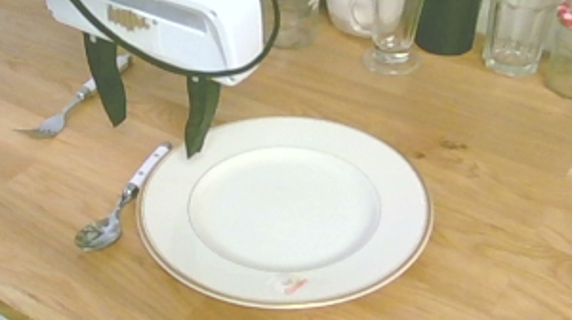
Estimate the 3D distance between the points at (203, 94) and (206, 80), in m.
0.015
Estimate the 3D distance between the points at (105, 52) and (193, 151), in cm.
11.3
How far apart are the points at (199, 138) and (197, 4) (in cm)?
13.7
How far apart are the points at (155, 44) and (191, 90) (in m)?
0.047
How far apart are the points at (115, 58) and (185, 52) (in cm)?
10.2
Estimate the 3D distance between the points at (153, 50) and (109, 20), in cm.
4.5
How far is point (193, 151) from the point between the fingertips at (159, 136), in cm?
4.9
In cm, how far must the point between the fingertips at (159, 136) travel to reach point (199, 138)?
5.6
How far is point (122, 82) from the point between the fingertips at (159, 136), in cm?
5.7
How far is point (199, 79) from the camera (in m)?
0.601
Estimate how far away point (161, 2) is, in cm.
57.2
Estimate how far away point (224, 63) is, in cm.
56.6
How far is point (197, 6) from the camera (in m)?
0.550
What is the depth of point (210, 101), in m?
0.629
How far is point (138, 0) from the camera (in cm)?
58.4
